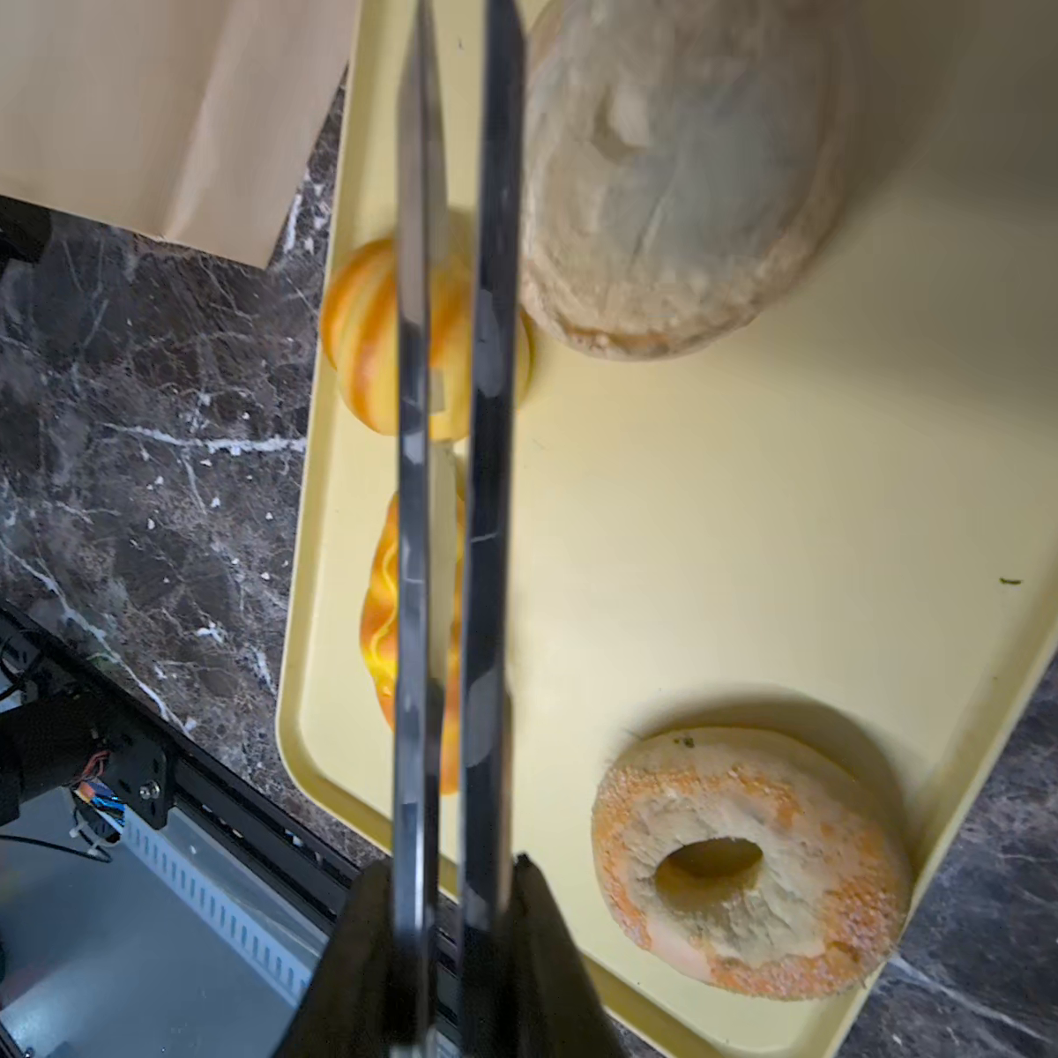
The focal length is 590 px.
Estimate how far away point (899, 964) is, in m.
0.207
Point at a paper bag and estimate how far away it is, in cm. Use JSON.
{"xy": [141, 115], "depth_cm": 22.4}
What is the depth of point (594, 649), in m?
0.239
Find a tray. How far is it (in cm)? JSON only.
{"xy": [823, 512], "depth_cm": 19.1}
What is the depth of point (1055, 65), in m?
0.151
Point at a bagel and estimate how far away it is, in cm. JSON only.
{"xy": [752, 865], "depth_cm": 20.3}
